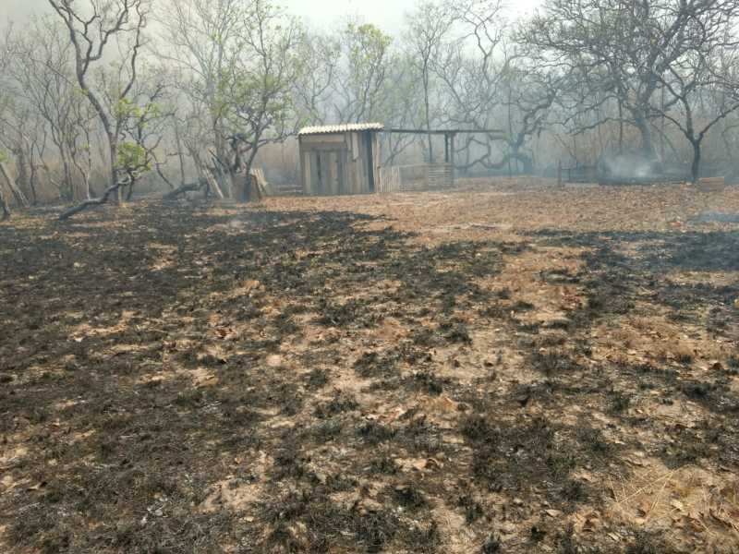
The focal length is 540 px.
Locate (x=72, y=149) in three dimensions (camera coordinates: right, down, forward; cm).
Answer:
(-1629, -702, 2952)

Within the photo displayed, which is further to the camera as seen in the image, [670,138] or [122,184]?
[670,138]

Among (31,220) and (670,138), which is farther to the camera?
(670,138)

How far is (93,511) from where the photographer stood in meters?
3.38

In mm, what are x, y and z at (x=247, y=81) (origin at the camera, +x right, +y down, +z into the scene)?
(-6045, -9649, 26578)

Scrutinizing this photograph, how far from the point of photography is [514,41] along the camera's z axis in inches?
1139

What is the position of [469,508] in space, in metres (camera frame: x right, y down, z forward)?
(0.62, 1.43, 3.33)

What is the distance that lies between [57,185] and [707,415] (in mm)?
31869

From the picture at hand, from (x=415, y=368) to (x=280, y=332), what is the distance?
209 centimetres

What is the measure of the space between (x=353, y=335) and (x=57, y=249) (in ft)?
33.4

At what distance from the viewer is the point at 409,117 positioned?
58.0 meters

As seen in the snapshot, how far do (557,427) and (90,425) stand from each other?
3862 mm

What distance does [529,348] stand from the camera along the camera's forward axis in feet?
19.5

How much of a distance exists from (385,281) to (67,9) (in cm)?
2240

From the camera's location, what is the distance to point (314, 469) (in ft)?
12.6

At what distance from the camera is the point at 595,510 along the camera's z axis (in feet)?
10.7

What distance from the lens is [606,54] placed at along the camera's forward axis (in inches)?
1017

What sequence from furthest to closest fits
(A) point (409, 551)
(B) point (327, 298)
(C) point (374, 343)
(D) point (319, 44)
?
(D) point (319, 44) > (B) point (327, 298) > (C) point (374, 343) > (A) point (409, 551)

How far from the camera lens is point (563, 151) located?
37.9 meters

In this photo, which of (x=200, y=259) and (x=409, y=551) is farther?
(x=200, y=259)

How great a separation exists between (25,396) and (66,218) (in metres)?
17.5

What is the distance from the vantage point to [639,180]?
23672mm

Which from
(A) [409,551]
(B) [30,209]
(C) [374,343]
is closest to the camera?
(A) [409,551]
